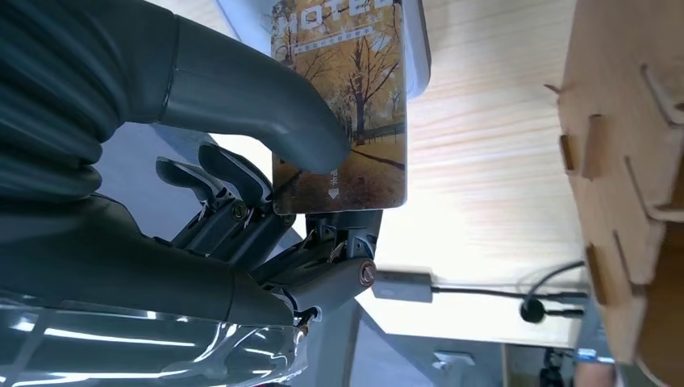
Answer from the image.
What's the camera's distance to the point at column 595, row 232? No need to be exact. The camera is 14 centimeters from the point at column 595, row 232.
How far back from the lens is the point at column 573, row 160? No need to be exact. Around 16 centimeters.
At what distance from the camera does the point at column 445, row 151 appear? No need to be exact. About 24 centimeters.
please estimate depth for the point at column 440, row 80
No need to be exact. About 20 centimeters.
depth from camera for the point at column 462, row 270
No need to be exact. 37 centimeters.
Where along the depth axis is the point at column 494, row 115, counting from the camera? No need to be exact. Around 21 centimeters.
For this image, is the point at column 556, row 229 less than 12 centimeters away from the camera? Yes or no? no
Distance, the point at column 440, row 80 to the point at column 573, row 160? No need to be exact. About 8 centimeters apart.
